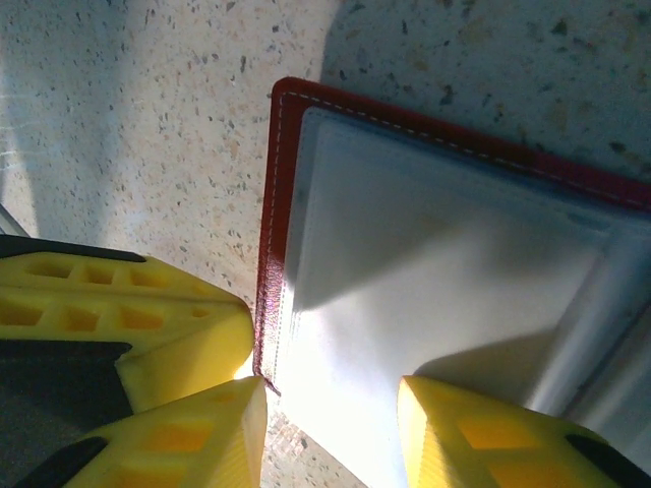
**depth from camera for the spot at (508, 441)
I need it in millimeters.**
Approximately 64 mm.

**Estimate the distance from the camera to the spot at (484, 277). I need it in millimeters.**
Estimated at 72 mm.

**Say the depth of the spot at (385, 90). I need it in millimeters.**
The depth is 83 mm.

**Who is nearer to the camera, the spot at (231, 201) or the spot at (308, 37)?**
the spot at (308, 37)

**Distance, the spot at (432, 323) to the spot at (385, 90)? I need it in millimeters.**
About 50 mm, straight-line.

